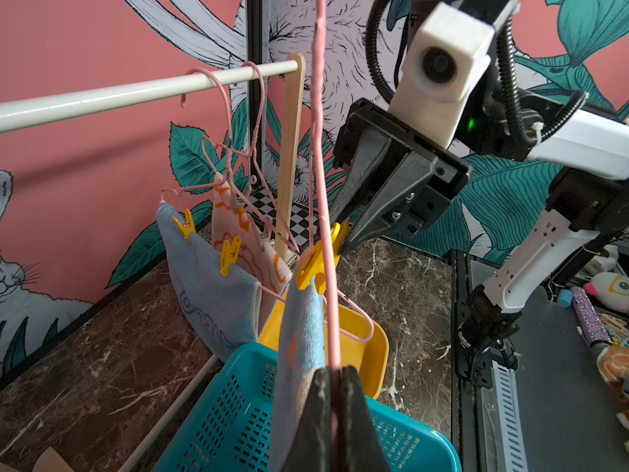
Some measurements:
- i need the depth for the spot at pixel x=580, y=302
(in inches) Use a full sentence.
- Looking through the camera, the spot at pixel x=580, y=302 is about 27.5 in away.
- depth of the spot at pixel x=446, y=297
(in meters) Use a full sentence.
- From where the picture was taken, the spot at pixel x=446, y=297 is about 0.702 m away.
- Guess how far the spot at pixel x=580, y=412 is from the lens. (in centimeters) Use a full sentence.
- The z-distance from the camera to the spot at pixel x=580, y=412 is 51.9 cm.
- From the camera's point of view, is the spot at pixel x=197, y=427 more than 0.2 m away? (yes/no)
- Yes
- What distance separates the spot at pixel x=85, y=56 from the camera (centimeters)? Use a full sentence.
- Looking through the camera, the spot at pixel x=85, y=56 is about 44.2 cm away.
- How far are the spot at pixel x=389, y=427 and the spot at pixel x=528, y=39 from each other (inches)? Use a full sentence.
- The 3D distance between the spot at pixel x=389, y=427 and the spot at pixel x=528, y=39 comes to 29.8 in.
